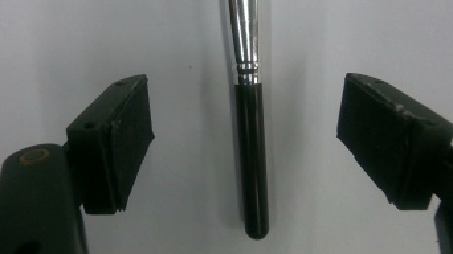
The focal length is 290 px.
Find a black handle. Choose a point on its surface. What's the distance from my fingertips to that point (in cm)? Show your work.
Where the fingertips would meet: at (247, 123), depth: about 11.2 cm
Black handle: at (247, 91), depth: about 12.2 cm
Forward = object depth - fingertip depth = 12.2 - 11.2 = 1.0 cm
Right of the fingertips: about 0.1 cm
Down from the fingertips: about -1.3 cm
Distance = sqrt(forward^2 + right^2 + down^2) = sqrt(1.0^2 + 0.1^2 + (-1.3)^2) = 1.6 cm
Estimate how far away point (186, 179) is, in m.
0.14
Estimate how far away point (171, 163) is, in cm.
13.5
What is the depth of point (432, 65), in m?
0.13
